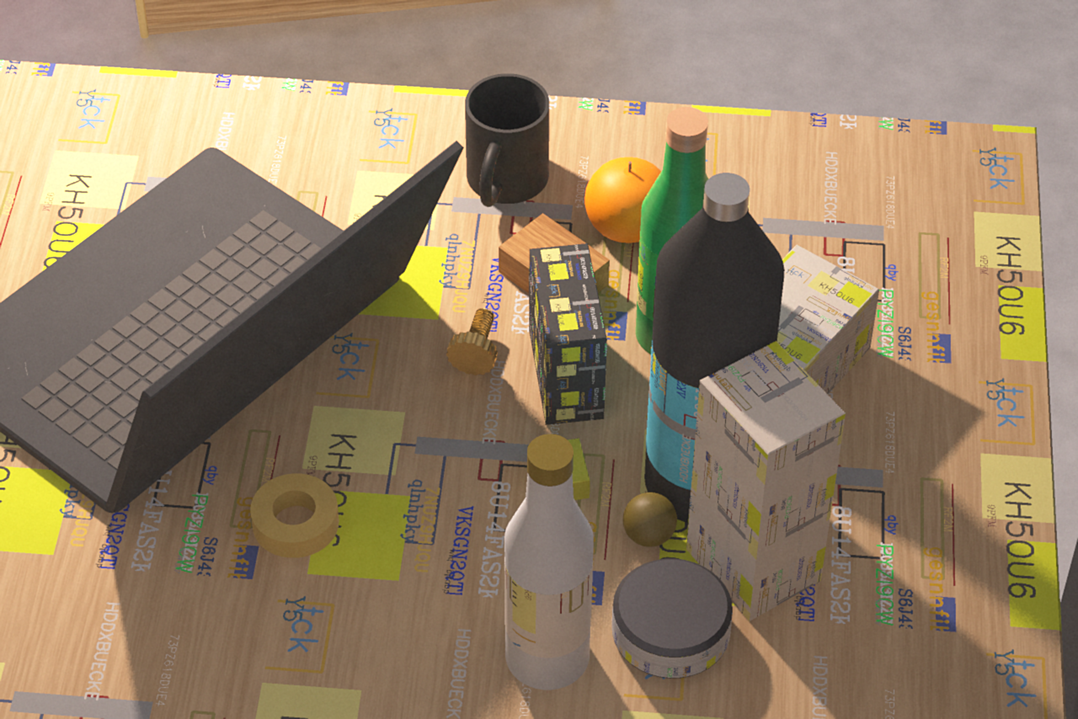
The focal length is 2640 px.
From where the picture was taken, the bottle at pixel <705, 323> is about 6 feet away.
Between the ball at pixel <649, 519> and pixel <746, 41>, the greater distance from the camera belongs to pixel <746, 41>.
From where the picture was taken, pixel <575, 47> is about 12 feet away.
As for pixel <746, 0> and pixel <482, 328>, the farther away is pixel <746, 0>.
Pixel <557, 364> sits 6 feet from the camera.
